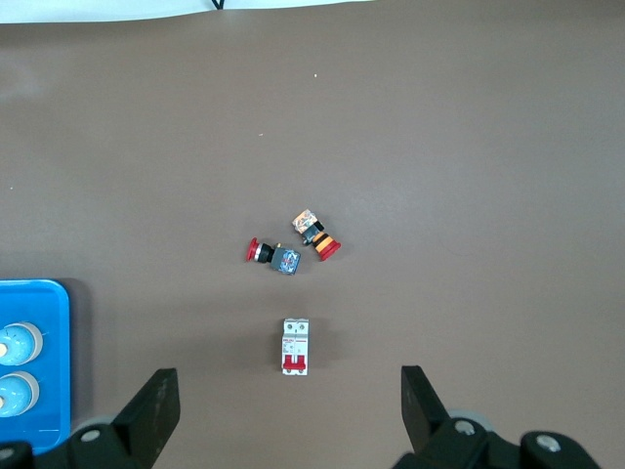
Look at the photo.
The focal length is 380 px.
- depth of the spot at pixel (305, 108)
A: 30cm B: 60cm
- B: 60cm
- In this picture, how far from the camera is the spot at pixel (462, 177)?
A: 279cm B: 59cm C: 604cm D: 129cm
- B: 59cm
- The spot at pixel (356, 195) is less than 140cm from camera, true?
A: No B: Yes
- B: Yes
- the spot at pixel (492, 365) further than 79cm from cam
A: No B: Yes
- A: No
